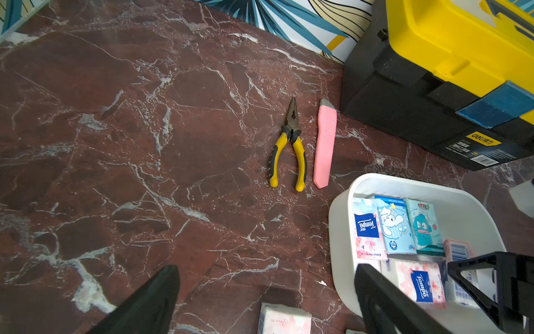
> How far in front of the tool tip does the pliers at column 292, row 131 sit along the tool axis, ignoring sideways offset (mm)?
228 millimetres forward.
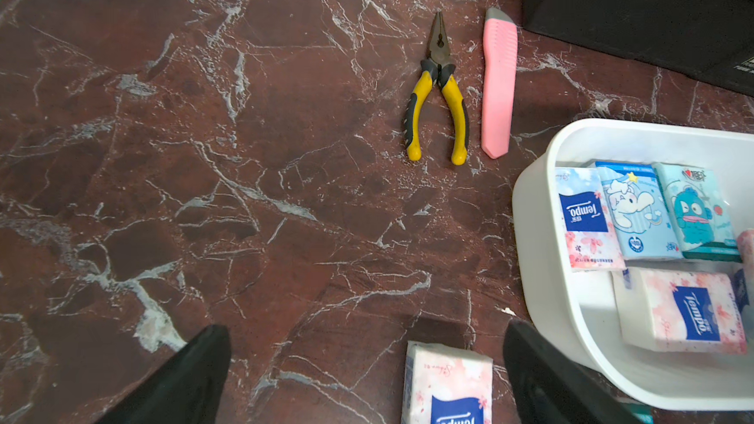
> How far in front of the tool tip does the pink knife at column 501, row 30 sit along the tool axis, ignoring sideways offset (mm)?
263 millimetres forward.
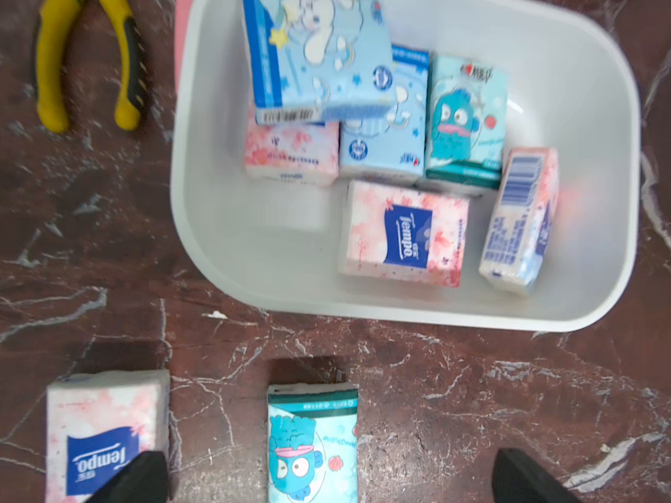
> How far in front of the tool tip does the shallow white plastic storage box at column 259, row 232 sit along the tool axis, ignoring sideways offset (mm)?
139 millimetres forward.
